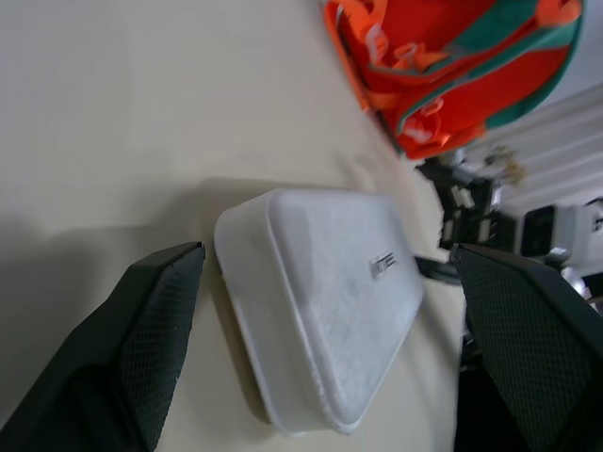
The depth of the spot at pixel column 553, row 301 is 6 centimeters.
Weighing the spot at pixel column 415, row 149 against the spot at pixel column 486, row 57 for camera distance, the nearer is the spot at pixel column 486, row 57.
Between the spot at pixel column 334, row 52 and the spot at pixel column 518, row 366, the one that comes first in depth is the spot at pixel column 518, row 366.
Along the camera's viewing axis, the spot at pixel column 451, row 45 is 36 centimeters out.
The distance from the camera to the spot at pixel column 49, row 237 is 9 centimeters.
